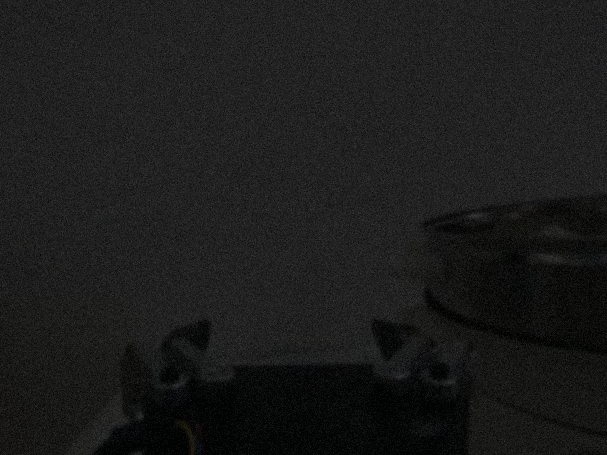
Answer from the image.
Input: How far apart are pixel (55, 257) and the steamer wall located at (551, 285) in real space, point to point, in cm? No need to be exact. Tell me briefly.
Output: My estimate is 71 cm.
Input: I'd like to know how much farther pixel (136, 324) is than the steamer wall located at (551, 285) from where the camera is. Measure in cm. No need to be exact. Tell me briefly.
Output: My estimate is 42 cm.
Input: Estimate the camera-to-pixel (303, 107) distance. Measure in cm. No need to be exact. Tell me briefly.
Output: Estimated at 64 cm.
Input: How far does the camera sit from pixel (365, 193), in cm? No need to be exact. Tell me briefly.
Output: I'd estimate 65 cm.
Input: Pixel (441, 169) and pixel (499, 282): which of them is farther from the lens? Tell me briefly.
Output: That would be pixel (441, 169).
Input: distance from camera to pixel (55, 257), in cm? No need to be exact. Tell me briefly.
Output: It's about 67 cm away.
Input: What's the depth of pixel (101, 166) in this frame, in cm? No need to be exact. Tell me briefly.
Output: The depth is 65 cm.
